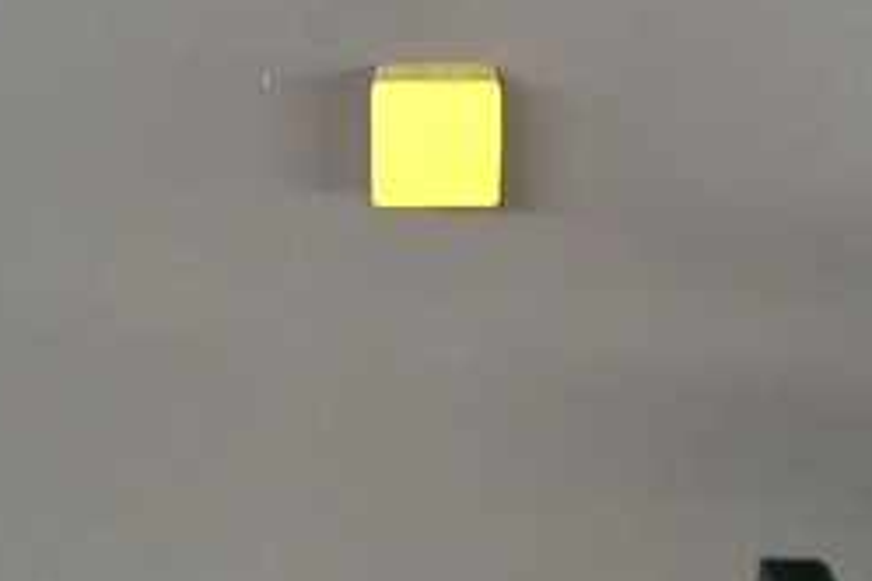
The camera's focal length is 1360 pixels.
- Set the gripper width for the yellow block at (439, 113): how wide is it? Roughly is fine.
- Somewhere near 5 cm.
